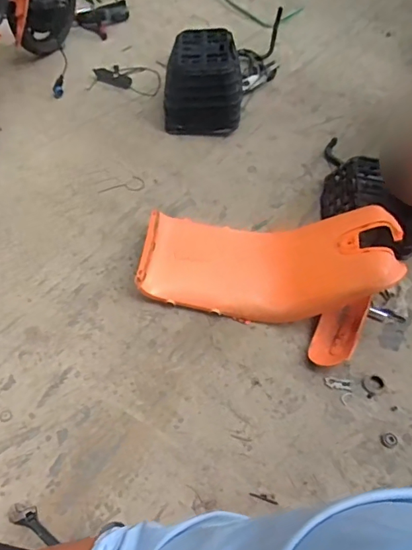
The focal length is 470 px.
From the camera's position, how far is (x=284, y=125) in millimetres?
1801

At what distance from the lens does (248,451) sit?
3.483 feet

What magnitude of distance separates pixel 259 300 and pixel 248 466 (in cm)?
45.7

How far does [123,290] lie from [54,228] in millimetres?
318

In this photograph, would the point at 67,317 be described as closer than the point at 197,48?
Yes

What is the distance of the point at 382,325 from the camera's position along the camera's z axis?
4.333 feet

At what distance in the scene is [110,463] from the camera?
3.306 ft

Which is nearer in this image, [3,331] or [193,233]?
[3,331]

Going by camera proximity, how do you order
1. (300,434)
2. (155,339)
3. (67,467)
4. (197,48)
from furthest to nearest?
1. (197,48)
2. (155,339)
3. (300,434)
4. (67,467)

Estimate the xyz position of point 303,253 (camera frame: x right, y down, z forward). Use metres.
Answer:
(0.247, -0.050, 1.273)

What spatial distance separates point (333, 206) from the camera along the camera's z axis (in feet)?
5.03

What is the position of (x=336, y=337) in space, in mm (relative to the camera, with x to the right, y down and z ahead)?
(336, 168, 1264)

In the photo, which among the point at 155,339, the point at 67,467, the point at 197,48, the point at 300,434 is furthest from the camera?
the point at 197,48

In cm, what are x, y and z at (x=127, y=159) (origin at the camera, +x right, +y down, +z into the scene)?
(-27.3, -38.4, 163.1)

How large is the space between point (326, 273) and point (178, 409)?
1.664 ft

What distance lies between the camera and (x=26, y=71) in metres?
1.94

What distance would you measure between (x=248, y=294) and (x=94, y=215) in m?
0.54

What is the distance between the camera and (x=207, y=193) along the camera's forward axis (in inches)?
60.60

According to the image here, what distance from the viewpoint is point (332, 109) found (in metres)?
1.81

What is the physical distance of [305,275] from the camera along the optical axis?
1.27m

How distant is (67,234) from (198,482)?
81.5cm

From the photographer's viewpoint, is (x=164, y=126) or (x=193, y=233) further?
(x=164, y=126)

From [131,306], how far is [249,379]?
0.37m
